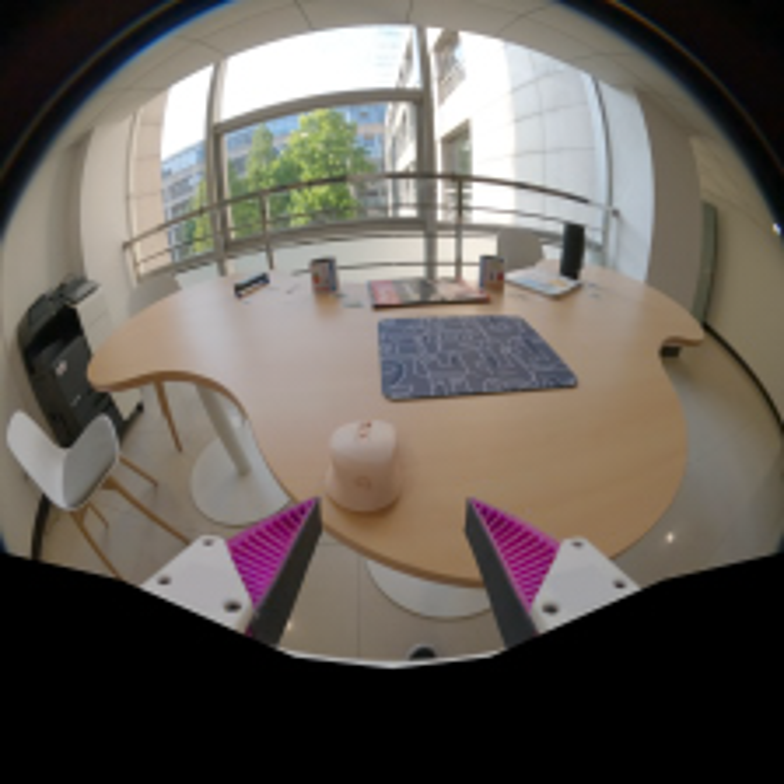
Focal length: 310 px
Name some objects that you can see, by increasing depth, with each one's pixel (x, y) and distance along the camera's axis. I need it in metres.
- dark blue patterned mat: [456, 355]; 0.473 m
- magazine: [404, 292]; 0.715 m
- mug: [491, 267]; 0.715 m
- mug: [323, 274]; 0.727 m
- magazine: [551, 285]; 0.787 m
- black cylindrical speaker: [572, 257]; 0.864 m
- white chair: [162, 285]; 1.242 m
- white chair: [519, 250]; 1.557 m

